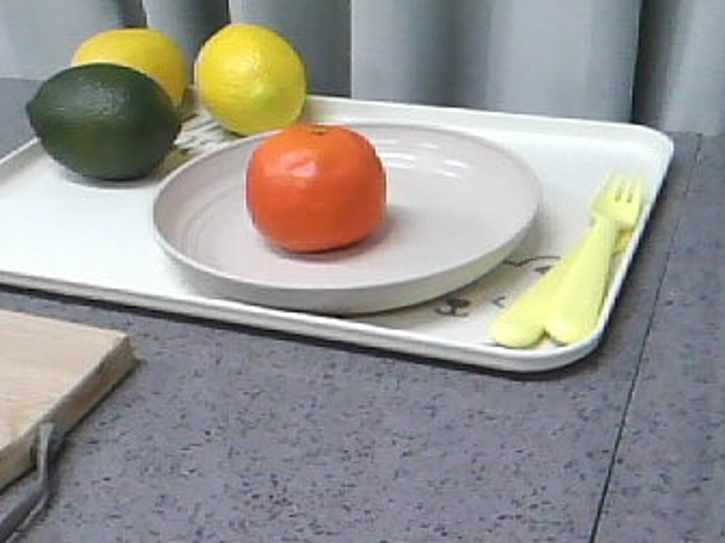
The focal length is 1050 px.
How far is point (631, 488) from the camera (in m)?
0.381
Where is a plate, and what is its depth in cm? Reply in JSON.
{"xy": [462, 197], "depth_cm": 58.1}
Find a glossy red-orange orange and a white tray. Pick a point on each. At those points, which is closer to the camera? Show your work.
Glossy red-orange orange: pixel (313, 175), depth ≈ 50.8 cm
White tray: pixel (26, 223), depth ≈ 60.8 cm
Depths: 50.8 < 60.8
Closer to the camera: glossy red-orange orange
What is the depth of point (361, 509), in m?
0.381
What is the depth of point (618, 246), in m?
0.517
